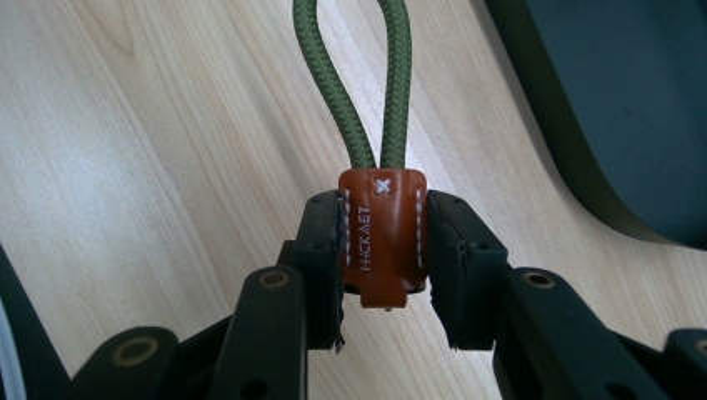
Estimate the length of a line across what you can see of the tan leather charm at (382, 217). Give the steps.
Physical span ~ 3.6 cm
Edge pixels: (382, 169), (382, 307)
Span in pixels = 307 - 169 = 138 px
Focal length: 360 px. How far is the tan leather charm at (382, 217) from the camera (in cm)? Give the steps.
Distance = focal length * physical span / span in pixels = 360 * 3.6 / 138 = 9.4 cm
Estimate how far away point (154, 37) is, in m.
0.186
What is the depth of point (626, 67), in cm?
20.1
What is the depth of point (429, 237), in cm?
9.5
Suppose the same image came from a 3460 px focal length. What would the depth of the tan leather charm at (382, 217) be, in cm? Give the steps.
Distance = focal length * physical span / span in pixels = 3460 * 3.6 / 138 = 90.3 cm
